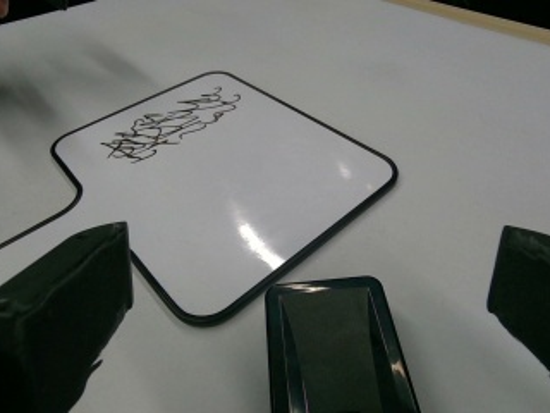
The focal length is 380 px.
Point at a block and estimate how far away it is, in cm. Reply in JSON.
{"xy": [337, 350], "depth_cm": 13.6}
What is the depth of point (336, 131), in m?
0.268
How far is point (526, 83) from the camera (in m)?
0.305
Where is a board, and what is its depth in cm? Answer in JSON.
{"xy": [234, 181], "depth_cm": 23.7}
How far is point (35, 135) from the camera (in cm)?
29.3
